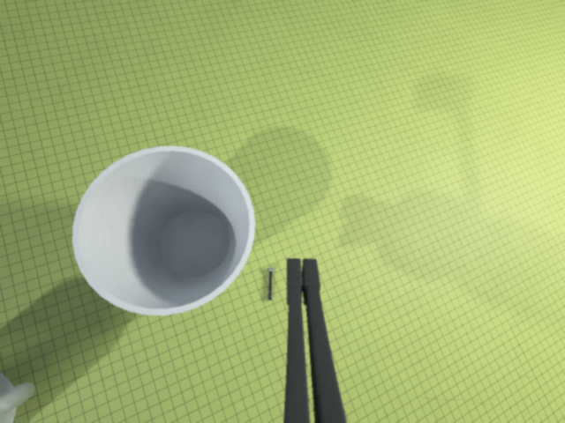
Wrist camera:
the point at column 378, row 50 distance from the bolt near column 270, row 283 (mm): 303
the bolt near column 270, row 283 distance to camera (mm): 231
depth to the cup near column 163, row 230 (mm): 225
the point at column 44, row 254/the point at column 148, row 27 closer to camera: point at column 44, row 254
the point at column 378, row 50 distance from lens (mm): 318
